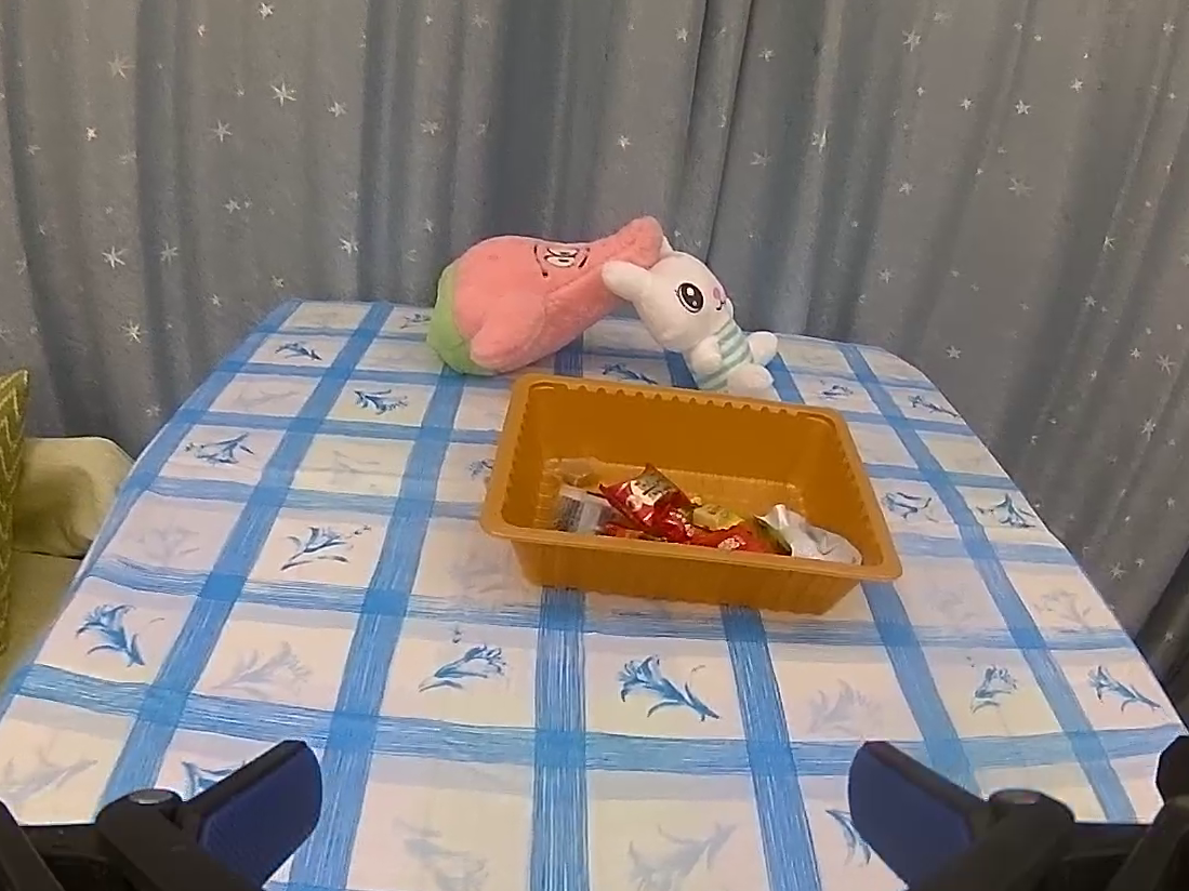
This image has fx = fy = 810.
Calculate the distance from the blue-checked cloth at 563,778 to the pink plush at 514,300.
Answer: 0.466 meters
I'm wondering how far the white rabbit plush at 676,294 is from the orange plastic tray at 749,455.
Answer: 0.174 meters
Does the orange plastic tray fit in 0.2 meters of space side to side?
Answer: No
